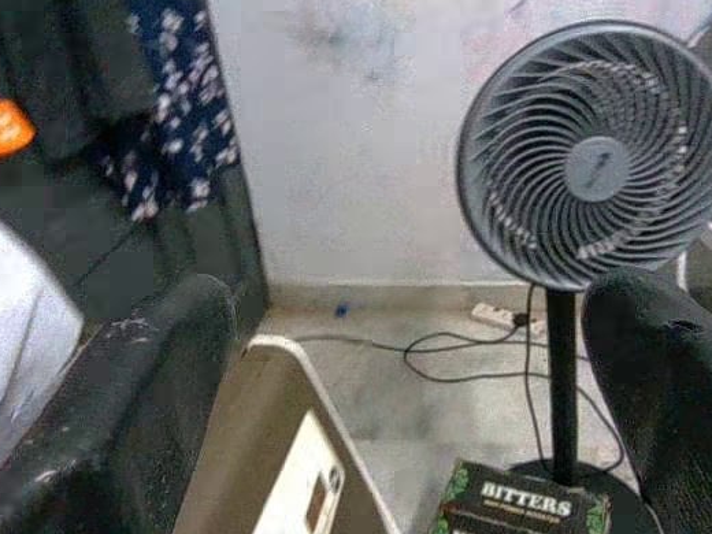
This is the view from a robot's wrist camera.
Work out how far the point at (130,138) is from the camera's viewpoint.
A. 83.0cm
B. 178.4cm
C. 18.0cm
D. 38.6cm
A. 83.0cm
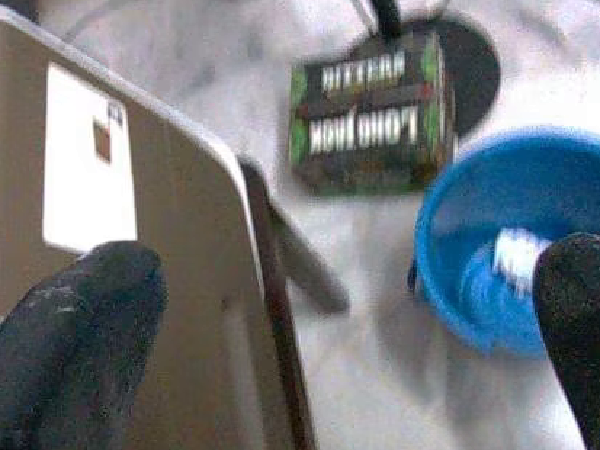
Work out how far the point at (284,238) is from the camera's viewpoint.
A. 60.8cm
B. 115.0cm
A. 60.8cm
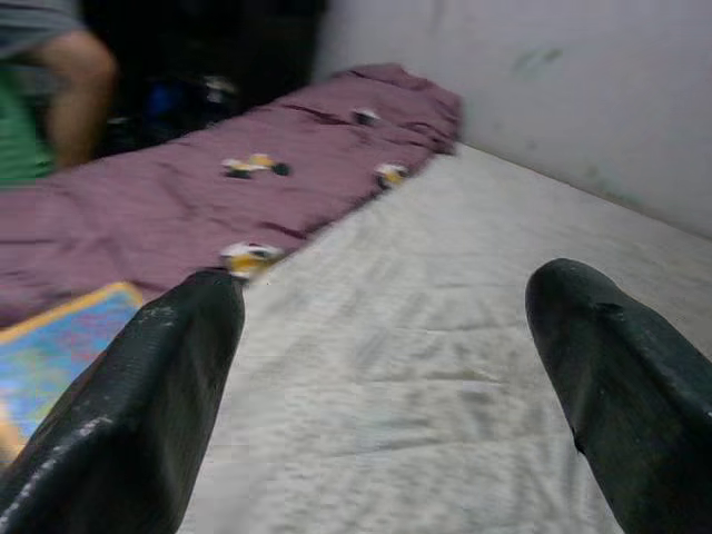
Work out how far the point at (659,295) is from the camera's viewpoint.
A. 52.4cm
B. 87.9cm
B. 87.9cm
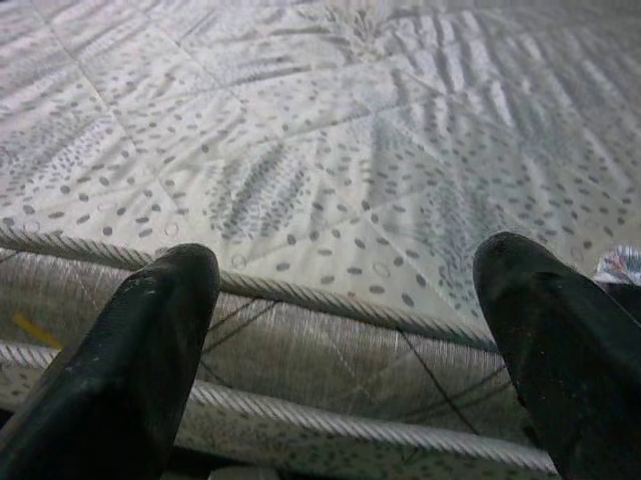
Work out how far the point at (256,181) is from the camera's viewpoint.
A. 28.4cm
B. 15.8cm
A. 28.4cm
